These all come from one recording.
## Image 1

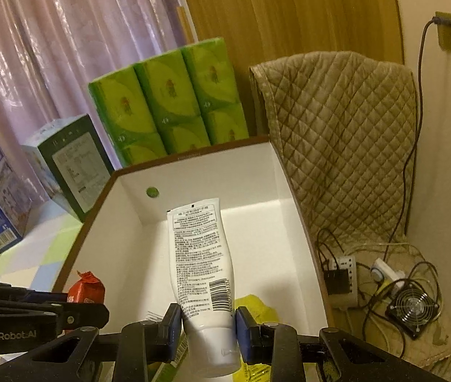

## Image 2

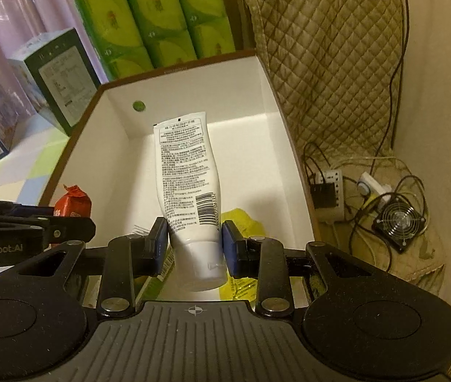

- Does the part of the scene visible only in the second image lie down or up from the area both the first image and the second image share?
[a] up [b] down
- [b]
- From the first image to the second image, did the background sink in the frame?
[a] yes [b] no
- [b]
